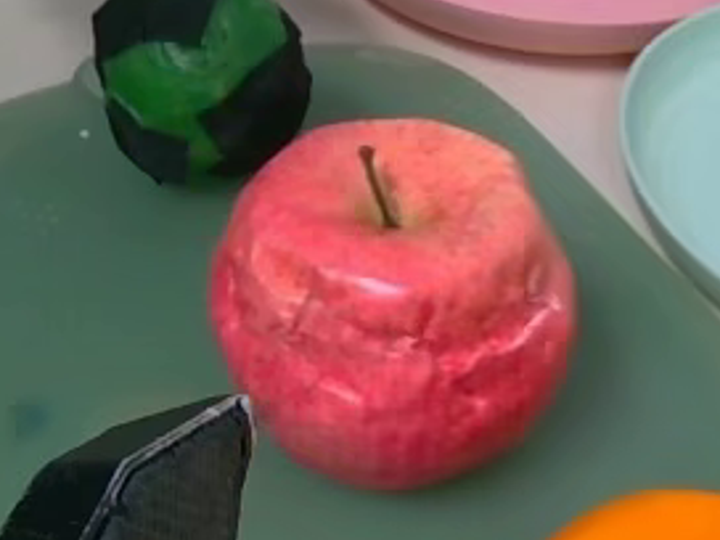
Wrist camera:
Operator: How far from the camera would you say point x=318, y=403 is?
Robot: 20.4 cm
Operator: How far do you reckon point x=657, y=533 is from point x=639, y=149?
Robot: 18.2 cm
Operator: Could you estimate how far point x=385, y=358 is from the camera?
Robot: 19.8 cm
